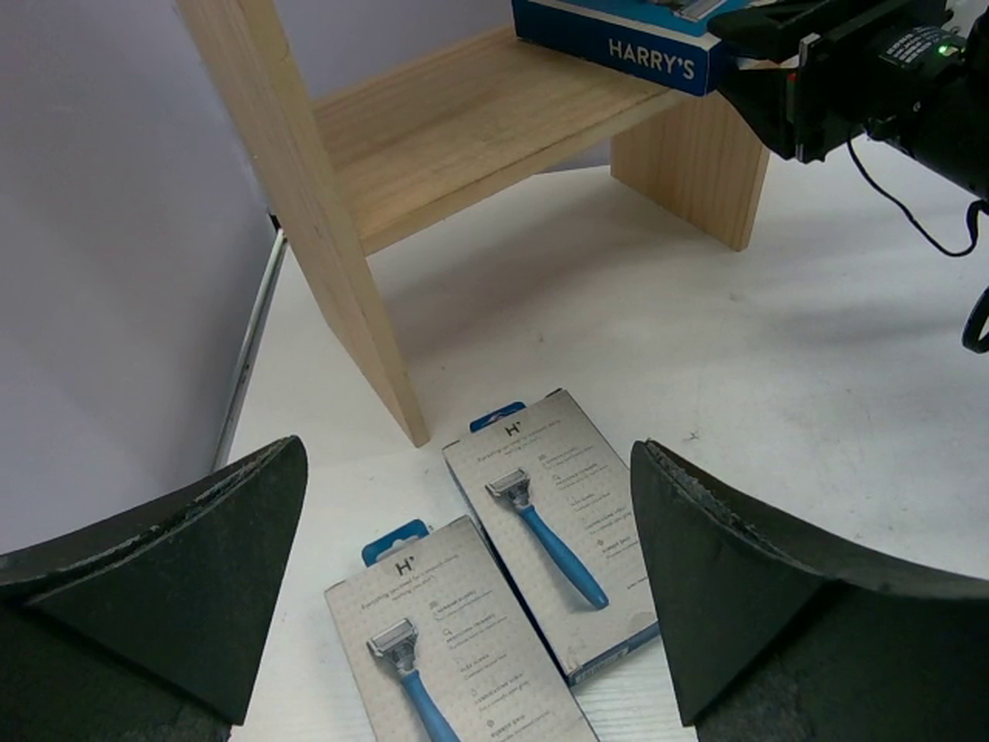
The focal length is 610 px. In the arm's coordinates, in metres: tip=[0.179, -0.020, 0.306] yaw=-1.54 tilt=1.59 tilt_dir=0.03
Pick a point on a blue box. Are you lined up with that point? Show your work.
Blue box: pixel (654, 42)
Spot straight below the gripper: (543, 702)
Gap right in the image ≈ 0.105 m
Gap up in the image ≈ 0.360 m
Image right, in the arm's axes = (cos(yaw), sin(yaw)) = (cos(-1.54), sin(-1.54)) = (0.031, -1.000)
Image up, in the arm's axes = (-sin(yaw), cos(yaw)) = (1.000, 0.031)
Move = gap right × image right + gap up × image up = 0.105 × (0.031, -1.000) + 0.360 × (1.000, 0.031) = (0.363, -0.094) m
Target = tip + move = (0.179, -0.020) + (0.363, -0.094) = (0.542, -0.114) m
Distance to move = √(0.363² + (-0.094)²) = 0.375 m
Lined up (within 0.02 m)? 0.375 ≥ 0.02, so no
